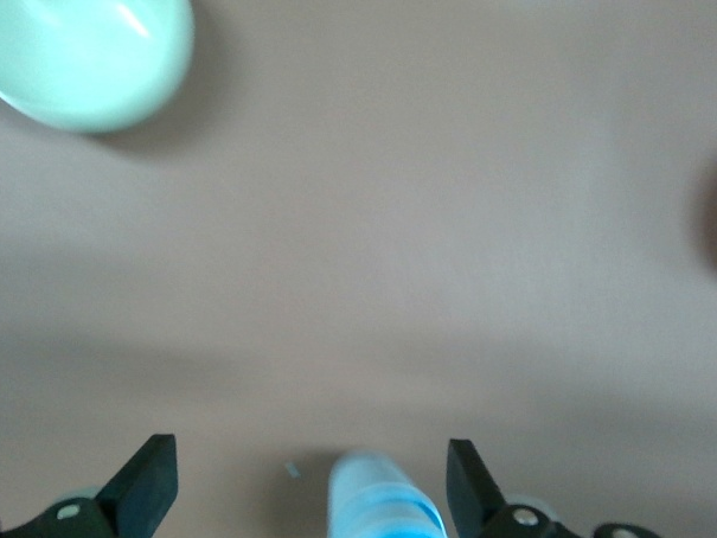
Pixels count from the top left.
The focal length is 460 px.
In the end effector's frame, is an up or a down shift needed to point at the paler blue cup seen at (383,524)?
Down.
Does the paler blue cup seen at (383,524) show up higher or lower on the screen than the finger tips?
Lower.
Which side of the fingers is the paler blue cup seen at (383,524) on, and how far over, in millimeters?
Right: 35 millimeters.
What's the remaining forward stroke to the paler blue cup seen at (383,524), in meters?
About 0.102 meters.
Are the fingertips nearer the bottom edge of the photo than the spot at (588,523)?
No.
